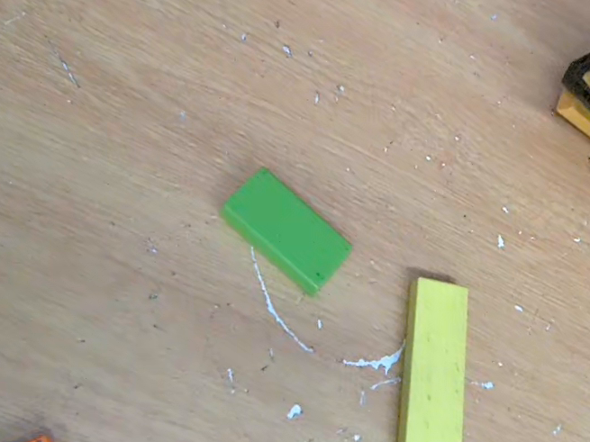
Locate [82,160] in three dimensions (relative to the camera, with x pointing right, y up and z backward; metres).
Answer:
(-0.097, 0.027, -0.315)

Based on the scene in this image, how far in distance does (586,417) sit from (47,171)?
0.967ft

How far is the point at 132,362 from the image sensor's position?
284mm

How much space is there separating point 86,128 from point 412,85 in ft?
0.591

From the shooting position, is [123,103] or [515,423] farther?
[123,103]

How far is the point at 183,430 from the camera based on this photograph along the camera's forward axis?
0.276 meters

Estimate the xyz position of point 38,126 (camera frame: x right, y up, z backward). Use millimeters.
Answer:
(-117, 42, -319)

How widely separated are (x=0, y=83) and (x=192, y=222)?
110 mm

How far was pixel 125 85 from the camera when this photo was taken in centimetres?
33.4

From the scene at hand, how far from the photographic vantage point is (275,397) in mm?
286

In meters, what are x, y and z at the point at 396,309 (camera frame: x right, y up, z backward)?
(0.055, -0.043, -0.311)

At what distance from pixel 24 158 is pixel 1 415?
108mm

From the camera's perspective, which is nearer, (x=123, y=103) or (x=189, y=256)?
(x=189, y=256)

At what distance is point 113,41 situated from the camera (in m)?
0.343

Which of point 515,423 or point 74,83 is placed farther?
point 74,83

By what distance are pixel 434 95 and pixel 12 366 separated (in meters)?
0.254

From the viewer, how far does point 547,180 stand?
14.04 inches

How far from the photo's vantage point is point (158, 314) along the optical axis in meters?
0.293

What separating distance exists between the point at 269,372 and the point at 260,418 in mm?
20

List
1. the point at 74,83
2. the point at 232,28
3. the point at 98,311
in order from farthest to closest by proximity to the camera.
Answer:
the point at 232,28, the point at 74,83, the point at 98,311

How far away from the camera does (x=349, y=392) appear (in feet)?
0.958

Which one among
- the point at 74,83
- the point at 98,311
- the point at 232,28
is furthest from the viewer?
the point at 232,28

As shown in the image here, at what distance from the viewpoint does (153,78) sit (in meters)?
0.339
